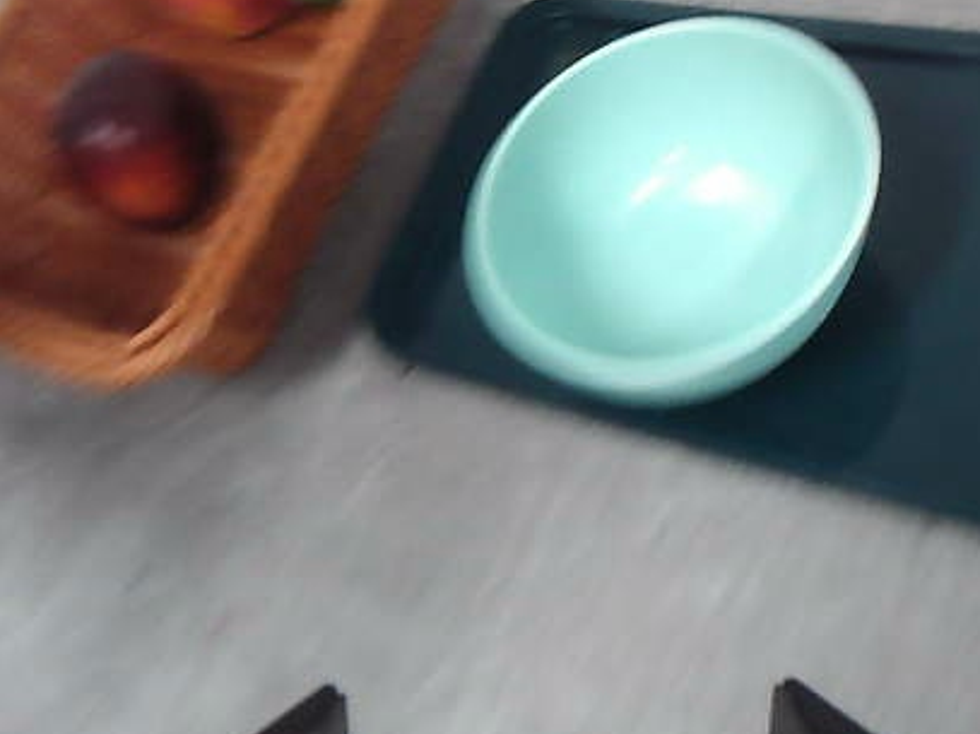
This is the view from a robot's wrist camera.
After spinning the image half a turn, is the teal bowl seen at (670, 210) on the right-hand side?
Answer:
No.
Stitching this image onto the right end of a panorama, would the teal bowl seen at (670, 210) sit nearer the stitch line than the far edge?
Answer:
No.
